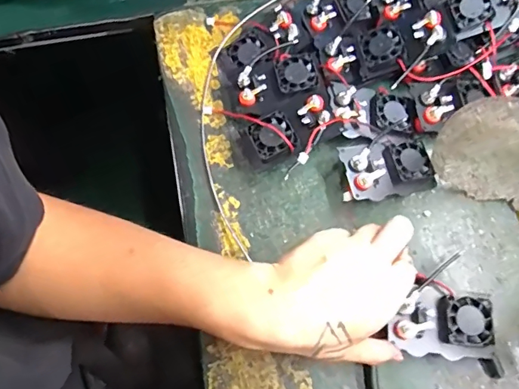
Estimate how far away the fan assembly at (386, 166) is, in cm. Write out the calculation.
Opposite edges: (345, 175), (431, 164)
Actual size ≈ 8.4 cm
Size in pixels = √((431 − 345)² + (175 − 164)²) = 87 px
Focal length ≈ 450 px
Distance from the camera = focal length × actual size / size in pixels = 450 × 8.4 / 87 = 43.4 cm
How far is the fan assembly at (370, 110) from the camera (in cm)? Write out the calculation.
Opposite edges: (327, 93), (415, 108)
Actual size ≈ 9.0 cm
Size in pixels = √((415 − 327)² + (108 − 93)²) = 89 px
Distance from the camera = focal length × actual size / size in pixels = 450 × 9.0 / 89 = 45.5 cm
